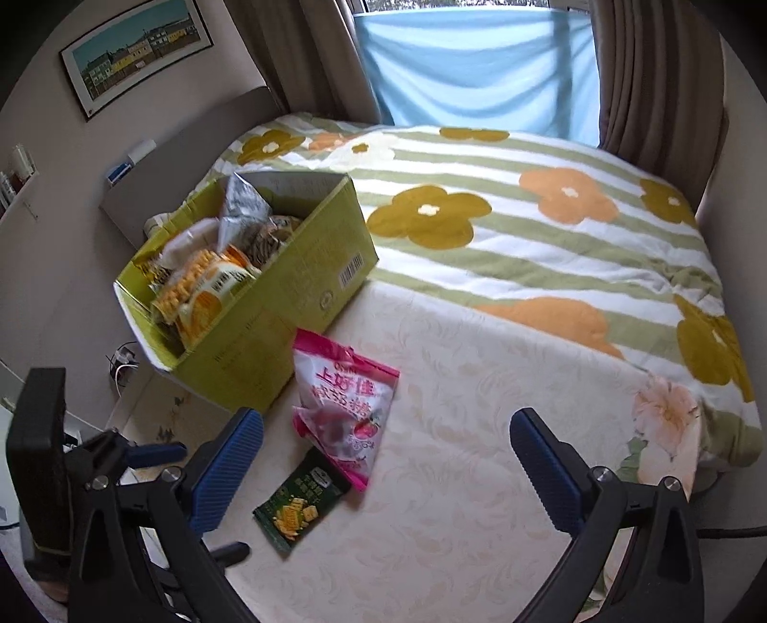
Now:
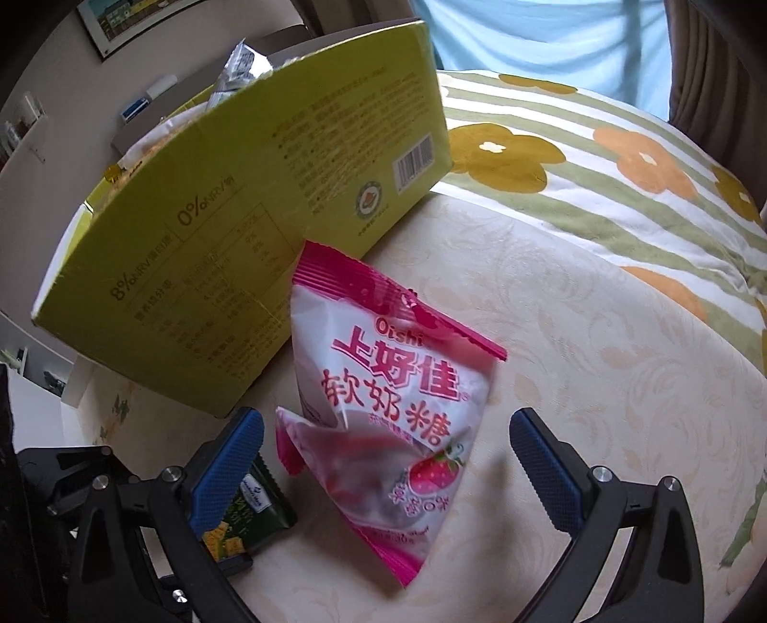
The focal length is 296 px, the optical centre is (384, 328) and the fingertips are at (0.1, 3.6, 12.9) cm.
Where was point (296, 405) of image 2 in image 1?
[298, 403]
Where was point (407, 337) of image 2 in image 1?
[349, 370]
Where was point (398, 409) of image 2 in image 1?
[345, 401]
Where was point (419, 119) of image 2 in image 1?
[351, 246]
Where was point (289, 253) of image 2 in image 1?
[290, 334]
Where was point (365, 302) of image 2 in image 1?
[328, 355]
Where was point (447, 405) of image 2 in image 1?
[369, 399]
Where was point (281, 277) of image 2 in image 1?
[287, 345]
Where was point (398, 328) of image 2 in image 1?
[345, 366]
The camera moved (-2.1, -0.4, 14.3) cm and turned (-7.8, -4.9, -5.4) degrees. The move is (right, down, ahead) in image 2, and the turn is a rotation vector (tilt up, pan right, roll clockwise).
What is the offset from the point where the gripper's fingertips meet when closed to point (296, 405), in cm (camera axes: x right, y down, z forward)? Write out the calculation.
Match in image 1: (298, 403)
Lens distortion: too large to triangulate
Depth by eye ≈ 15.1 cm
Right of the camera ≈ -4.8 cm
Down from the camera ≈ 4.1 cm
Offset = (right, down, depth) − fingertips = (-4.8, 4.1, 15.1) − (0.1, 3.6, 12.9) = (-4.9, 0.5, 2.2) cm
Would closing now pinch that exact spot? no
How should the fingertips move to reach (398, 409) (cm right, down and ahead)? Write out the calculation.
Match in image 1: (345, 401)
Lens distortion: small
With the camera's turn undone = (345, 401) rotated by (7.8, 4.9, 5.4) degrees = (367, 356)
Shift in y = 356 − 409 = -53 px
Pixels from centre = 356 − 328 = 28 px
Depth = (focal length × move down − pixels from centre × move ahead) ÷ shift = (296 × (-0.4) − 28 × 14.3) ÷ (-53) = (-118.4 − 400.4) ÷ (-53) = -518.8 ÷ (-53) = 9.8 cm
Right of the camera = (x − centre x) × depth ÷ focal length = (398 − 384) × 9.8 ÷ 296 = 0.5 cm
Down from the camera = (y − centre y) × depth ÷ focal length = (409 − 328) × 9.8 ÷ 296 = 2.7 cm
Offset = (right, down, depth) − fingertips = (0.5, 2.7, 9.8) − (0.1, 3.6, 12.9) = (0.4, -0.9, -3.1) cm
Would closing now pinch that exact spot? maybe
